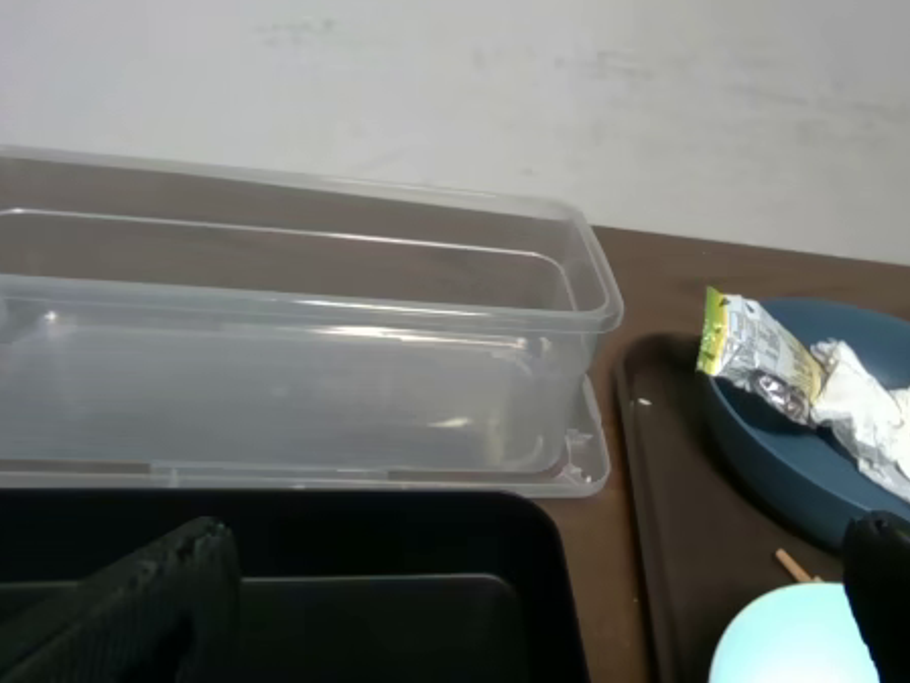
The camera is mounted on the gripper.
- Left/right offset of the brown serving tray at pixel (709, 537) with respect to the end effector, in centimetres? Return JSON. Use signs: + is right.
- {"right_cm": 8.3}
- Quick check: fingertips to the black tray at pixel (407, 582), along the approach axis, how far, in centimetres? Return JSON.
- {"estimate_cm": 12.4}
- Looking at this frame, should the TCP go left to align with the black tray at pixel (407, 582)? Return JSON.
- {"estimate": true}
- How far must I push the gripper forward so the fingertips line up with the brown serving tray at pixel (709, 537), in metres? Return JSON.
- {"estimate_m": 0.166}
